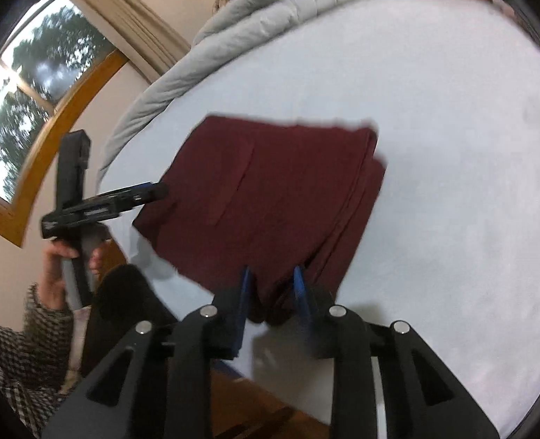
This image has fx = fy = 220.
Is pixel (310, 304) located more distant from the camera compared to pixel (116, 133)? No
Which is at a greater distance from the camera, pixel (243, 366) or pixel (308, 89)? Pixel (308, 89)
How distant is pixel (243, 366) from pixel (116, 133)? Answer in centimetres. A rough figure will do. 89 centimeters
Please determine how far apart pixel (366, 93) and pixel (154, 270) are. Answer in centimetres. A rough figure will do. 47 centimeters
